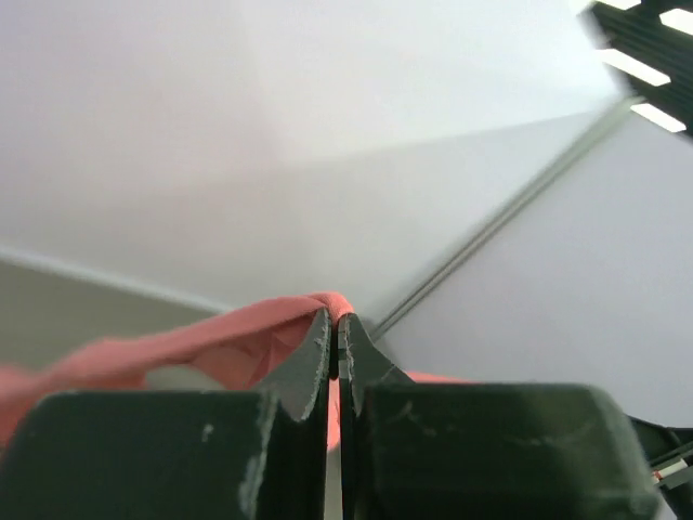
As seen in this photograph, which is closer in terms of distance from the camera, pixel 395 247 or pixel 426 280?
pixel 395 247

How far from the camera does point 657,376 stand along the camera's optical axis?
77.0 centimetres

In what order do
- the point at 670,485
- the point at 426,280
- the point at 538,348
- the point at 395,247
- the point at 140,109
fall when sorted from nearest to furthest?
the point at 670,485 < the point at 140,109 < the point at 538,348 < the point at 395,247 < the point at 426,280

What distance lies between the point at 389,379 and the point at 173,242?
0.830 meters

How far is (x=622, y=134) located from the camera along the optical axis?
92.2 centimetres

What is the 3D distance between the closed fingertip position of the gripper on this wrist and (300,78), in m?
0.623

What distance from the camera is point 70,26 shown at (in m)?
0.543

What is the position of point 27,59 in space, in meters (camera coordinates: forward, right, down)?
(0.554, -0.421, -0.268)

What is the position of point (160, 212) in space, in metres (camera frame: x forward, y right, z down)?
(0.779, -0.344, -0.091)

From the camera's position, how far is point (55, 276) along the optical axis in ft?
2.456

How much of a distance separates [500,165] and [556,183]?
0.154m

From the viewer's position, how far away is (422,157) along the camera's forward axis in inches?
34.50

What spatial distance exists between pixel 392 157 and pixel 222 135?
0.331 metres

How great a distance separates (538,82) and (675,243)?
0.404 m

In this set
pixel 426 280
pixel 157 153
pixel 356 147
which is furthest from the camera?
pixel 426 280

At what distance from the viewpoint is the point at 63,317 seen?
2.313ft

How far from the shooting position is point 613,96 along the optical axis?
92.0cm

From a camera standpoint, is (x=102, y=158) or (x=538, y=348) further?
(x=538, y=348)

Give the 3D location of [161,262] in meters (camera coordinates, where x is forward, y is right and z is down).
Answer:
(0.861, -0.378, 0.001)

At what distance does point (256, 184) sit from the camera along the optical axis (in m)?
0.801

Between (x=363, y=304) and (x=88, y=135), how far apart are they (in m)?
0.763

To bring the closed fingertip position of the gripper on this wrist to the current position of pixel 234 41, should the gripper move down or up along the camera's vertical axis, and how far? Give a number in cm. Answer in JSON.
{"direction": "up", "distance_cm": 33.9}

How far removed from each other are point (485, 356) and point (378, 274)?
1.086 feet

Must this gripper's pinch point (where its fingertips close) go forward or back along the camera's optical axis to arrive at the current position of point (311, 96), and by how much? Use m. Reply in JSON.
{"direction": "forward", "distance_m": 0.561}

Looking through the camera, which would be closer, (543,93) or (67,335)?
(67,335)

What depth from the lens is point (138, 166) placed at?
70.2cm

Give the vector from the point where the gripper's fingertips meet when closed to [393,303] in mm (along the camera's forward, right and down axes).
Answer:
(1076, 136, 101)
